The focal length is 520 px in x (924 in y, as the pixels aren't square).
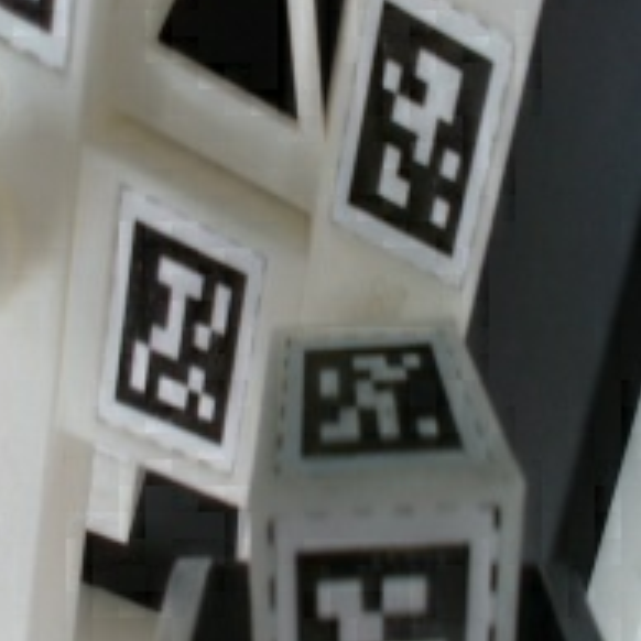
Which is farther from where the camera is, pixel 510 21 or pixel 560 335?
pixel 560 335

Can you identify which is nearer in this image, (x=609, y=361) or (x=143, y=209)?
(x=143, y=209)

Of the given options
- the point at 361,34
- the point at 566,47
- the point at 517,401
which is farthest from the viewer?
the point at 517,401

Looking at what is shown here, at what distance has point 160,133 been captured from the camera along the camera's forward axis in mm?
123

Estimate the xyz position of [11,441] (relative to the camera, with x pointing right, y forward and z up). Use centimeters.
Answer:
(-7.2, 12.4, -1.6)

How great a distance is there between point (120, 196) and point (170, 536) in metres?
0.119

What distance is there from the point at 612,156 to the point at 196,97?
151 mm

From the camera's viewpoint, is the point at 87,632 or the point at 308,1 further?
the point at 87,632

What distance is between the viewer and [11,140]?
11.4 cm

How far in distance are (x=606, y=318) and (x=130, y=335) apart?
17.2cm

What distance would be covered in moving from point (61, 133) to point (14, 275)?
0.021m

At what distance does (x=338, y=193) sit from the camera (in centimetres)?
11.5

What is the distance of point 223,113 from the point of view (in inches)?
4.83

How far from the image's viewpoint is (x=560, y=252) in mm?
194

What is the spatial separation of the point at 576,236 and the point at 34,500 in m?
0.182

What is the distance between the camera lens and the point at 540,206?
19.1cm

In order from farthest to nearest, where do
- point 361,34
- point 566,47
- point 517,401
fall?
point 517,401
point 566,47
point 361,34

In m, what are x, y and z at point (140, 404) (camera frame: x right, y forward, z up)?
(-0.042, 0.124, -0.011)

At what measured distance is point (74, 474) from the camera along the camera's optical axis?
12.6cm

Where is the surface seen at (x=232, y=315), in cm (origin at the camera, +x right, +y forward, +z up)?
(-2.0, 12.0, 0.1)

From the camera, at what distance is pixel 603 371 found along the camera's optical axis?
203 millimetres

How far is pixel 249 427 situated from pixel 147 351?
0.025 metres

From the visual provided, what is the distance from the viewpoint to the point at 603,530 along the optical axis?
0.215 meters
